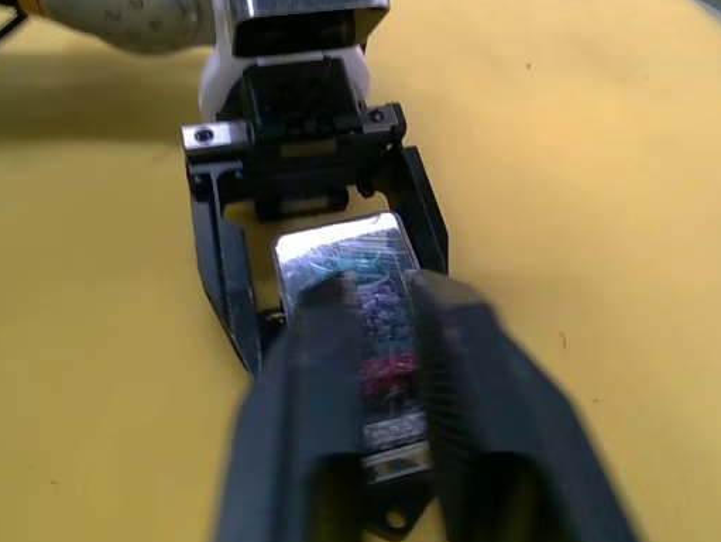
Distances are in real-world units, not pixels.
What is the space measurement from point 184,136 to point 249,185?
0.089ft

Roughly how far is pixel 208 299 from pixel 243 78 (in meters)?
0.073

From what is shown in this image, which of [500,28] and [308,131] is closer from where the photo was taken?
[308,131]

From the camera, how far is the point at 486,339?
0.255 ft

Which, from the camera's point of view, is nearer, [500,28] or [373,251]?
[373,251]

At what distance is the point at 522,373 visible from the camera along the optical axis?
0.073 meters

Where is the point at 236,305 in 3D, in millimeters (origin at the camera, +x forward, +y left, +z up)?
(157, 35, -10)

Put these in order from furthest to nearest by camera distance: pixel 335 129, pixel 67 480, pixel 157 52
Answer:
pixel 157 52 → pixel 335 129 → pixel 67 480

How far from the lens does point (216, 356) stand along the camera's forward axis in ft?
0.544

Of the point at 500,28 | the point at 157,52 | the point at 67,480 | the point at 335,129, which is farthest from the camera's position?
the point at 500,28

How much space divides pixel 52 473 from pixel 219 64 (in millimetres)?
132

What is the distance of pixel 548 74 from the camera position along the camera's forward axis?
0.307 metres

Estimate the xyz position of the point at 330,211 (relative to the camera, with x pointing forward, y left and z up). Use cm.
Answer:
(21.7, 1.2, 2.4)

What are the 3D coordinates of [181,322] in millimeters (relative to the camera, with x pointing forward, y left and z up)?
(171, 56, -16)

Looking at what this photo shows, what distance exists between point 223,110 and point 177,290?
0.212 feet

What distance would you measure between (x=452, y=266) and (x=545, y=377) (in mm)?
134

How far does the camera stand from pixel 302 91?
174 millimetres

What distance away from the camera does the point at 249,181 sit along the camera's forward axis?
7.26 inches

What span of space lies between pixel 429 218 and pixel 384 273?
0.127 feet

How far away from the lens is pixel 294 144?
174 mm

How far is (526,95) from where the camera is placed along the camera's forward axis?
11.39 inches

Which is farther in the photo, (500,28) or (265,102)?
(500,28)

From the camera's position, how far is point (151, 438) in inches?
5.85
